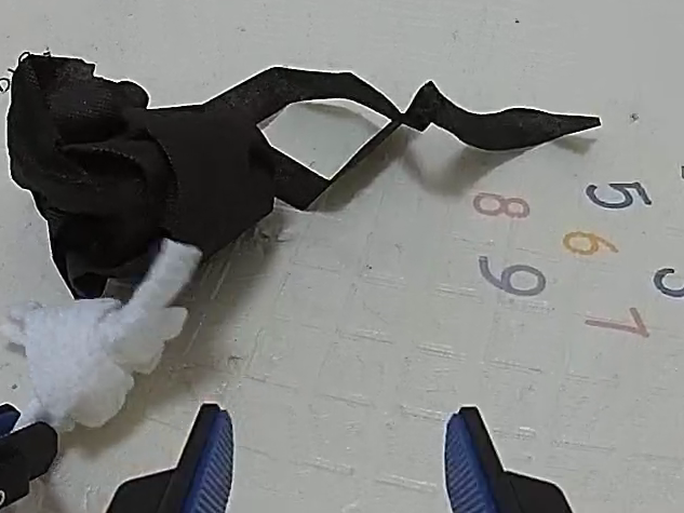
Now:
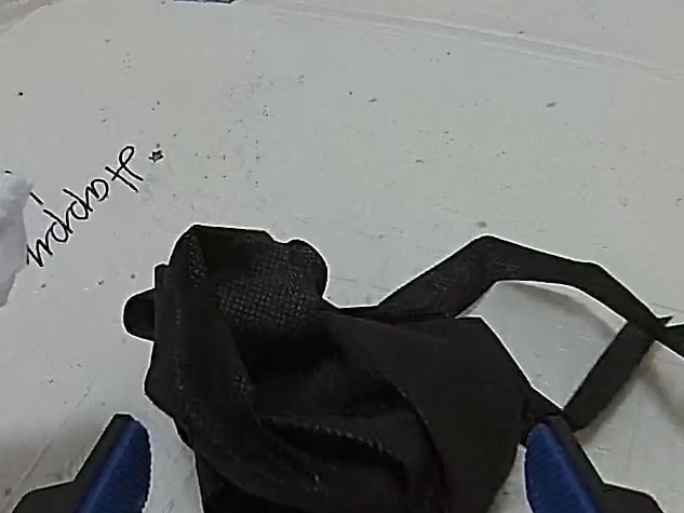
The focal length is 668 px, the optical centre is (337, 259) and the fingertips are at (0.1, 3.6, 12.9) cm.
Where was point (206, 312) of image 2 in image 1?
[37, 107]
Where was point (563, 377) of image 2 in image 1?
[332, 160]
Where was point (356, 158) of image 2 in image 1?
[196, 34]
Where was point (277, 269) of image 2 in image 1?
[84, 77]
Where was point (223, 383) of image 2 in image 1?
[44, 144]
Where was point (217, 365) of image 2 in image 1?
[42, 135]
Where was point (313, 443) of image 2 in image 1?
[91, 163]
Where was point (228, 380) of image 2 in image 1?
[48, 143]
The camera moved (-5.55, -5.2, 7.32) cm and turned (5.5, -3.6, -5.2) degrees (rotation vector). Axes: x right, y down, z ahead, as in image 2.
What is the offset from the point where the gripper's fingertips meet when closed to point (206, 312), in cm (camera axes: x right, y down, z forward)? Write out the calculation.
Same point in image 1: (37, 107)
Lens distortion: too large to triangulate
Depth ~ 13.0 cm
Right of the camera = (x - centre x) * depth / focal length = (206 - 337) * 13.0 / 668 = -2.5 cm
Down from the camera = (y - centre y) * depth / focal length = (312 - 259) * 13.0 / 668 = 1.0 cm
Offset = (right, down, depth) - fingertips = (-2.5, 1.0, 13.0) - (0.1, 3.6, 12.9) = (-2.6, -2.6, 0.1) cm
If I closed now, would that point be between the fingertips? no
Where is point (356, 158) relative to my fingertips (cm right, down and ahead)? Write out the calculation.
Same point in image 1: (196, 34)
Lens distortion: too large to triangulate
Depth ~ 29.3 cm
Right of the camera = (x - centre x) * depth / focal length = (356 - 337) * 29.3 / 668 = 0.8 cm
Down from the camera = (y - centre y) * depth / focal length = (158 - 259) * 29.3 / 668 = -4.4 cm
Offset = (right, down, depth) - fingertips = (0.8, -4.4, 29.3) - (0.1, 3.6, 12.9) = (0.7, -8.0, 16.4) cm
If I closed now, would that point be between the fingertips? no
